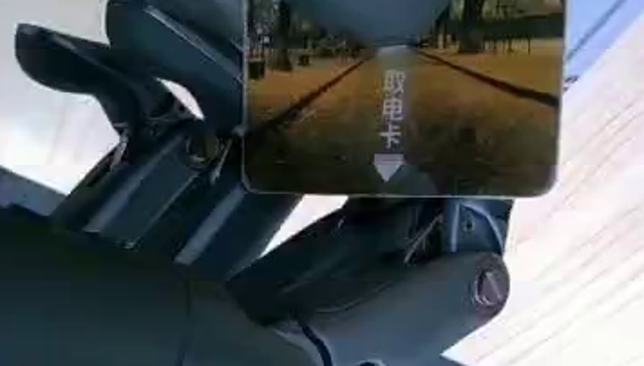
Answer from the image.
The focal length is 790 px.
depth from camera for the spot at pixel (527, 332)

10.3 in

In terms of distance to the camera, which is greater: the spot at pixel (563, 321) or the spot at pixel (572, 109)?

the spot at pixel (563, 321)

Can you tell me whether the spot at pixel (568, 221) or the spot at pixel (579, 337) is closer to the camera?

the spot at pixel (568, 221)

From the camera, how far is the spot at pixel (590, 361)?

10.6 in

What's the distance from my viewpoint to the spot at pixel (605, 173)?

8.0 in

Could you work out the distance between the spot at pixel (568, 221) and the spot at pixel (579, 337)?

2.4 in

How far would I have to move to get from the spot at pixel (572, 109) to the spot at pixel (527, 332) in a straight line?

4.0 in

